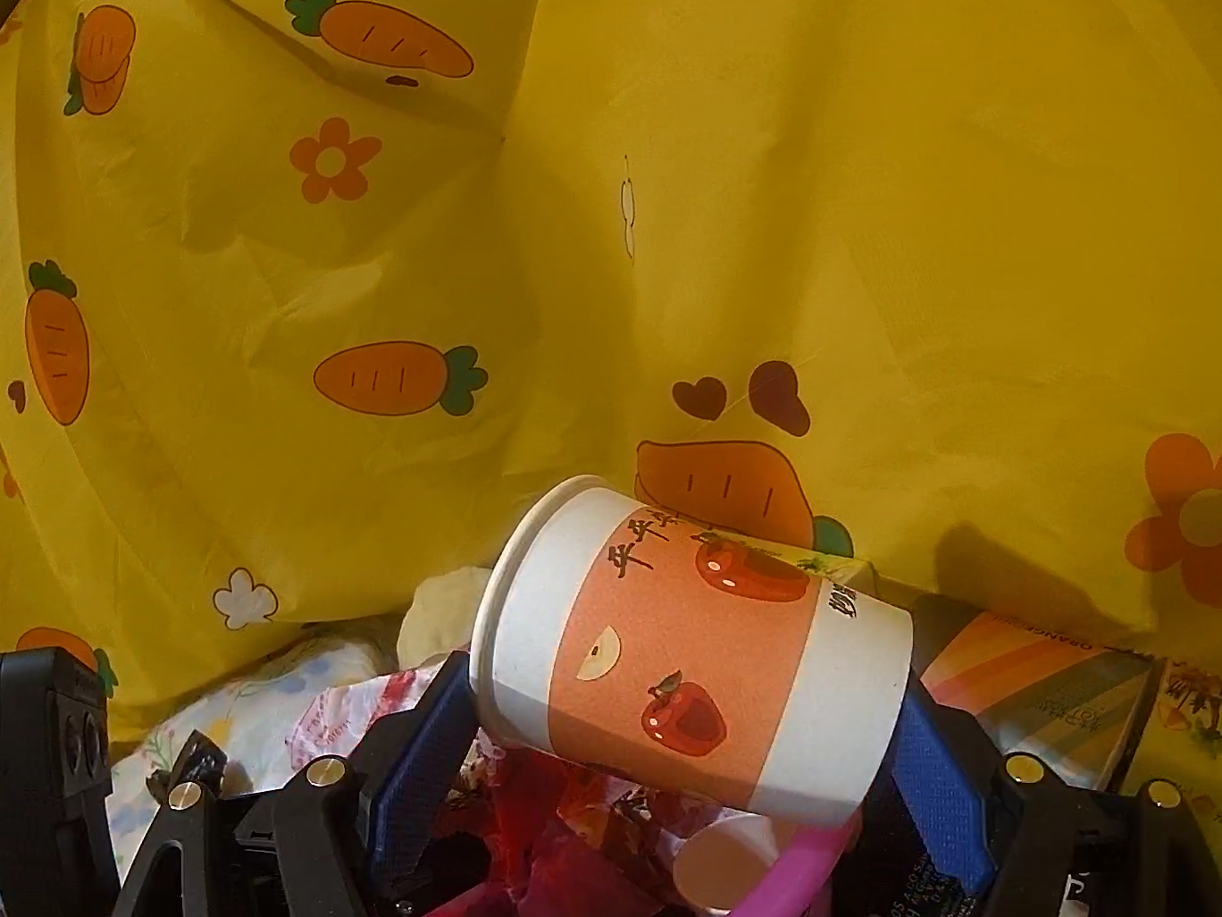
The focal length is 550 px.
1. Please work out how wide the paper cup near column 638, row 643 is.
About 5.3 centimeters.
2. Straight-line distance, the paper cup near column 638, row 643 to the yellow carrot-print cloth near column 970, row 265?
About 20.0 centimeters.
